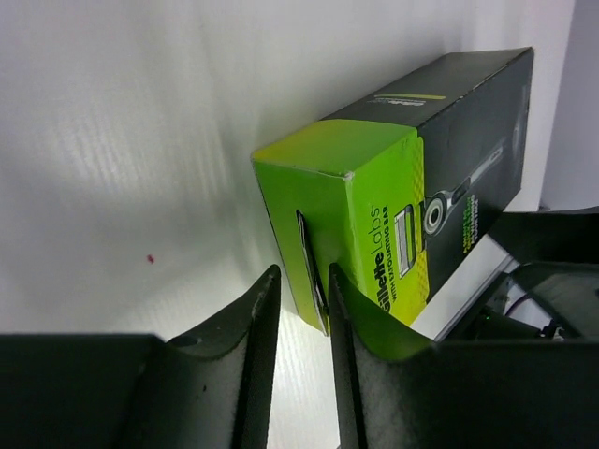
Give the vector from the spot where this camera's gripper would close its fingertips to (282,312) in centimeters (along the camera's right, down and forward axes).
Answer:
(-1.0, 2.7, 4.4)

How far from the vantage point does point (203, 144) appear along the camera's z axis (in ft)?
0.455

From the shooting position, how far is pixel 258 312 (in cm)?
9.3

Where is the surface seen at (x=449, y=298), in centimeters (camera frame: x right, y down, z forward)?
(14.7, 7.4, 37.0)

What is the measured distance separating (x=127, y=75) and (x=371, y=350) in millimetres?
109

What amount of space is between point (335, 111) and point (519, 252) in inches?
6.82

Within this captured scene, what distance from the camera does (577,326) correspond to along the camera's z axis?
0.172m

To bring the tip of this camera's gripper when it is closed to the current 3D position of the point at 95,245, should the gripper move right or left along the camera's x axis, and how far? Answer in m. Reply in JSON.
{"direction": "left", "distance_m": 0.067}

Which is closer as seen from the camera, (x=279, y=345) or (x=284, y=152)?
(x=284, y=152)

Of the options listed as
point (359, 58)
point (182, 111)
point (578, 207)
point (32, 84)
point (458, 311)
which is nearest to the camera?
point (32, 84)

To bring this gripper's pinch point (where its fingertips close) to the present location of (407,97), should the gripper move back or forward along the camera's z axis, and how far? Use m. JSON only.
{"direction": "forward", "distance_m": 0.031}

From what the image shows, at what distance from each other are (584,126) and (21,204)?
0.663 m

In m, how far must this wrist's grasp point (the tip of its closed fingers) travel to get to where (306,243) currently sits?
0.012

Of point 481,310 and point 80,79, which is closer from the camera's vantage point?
point 80,79

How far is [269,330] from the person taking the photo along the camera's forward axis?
0.110 m

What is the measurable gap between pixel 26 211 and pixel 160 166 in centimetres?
4.2

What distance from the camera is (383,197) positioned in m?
0.137

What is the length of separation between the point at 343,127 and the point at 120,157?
0.090m

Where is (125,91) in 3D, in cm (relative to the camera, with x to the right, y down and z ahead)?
(-5.7, -4.3, 11.5)

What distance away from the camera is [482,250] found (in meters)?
0.409

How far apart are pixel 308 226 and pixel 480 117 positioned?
11.0 cm

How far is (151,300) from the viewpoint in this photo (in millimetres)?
138

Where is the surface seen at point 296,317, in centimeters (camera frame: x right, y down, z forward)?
(-0.5, 5.1, 20.2)

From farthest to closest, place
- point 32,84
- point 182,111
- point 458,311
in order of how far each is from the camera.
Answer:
point 458,311
point 182,111
point 32,84

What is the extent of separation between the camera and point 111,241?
123 mm

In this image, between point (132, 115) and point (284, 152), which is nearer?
point (132, 115)

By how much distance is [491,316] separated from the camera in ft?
1.346
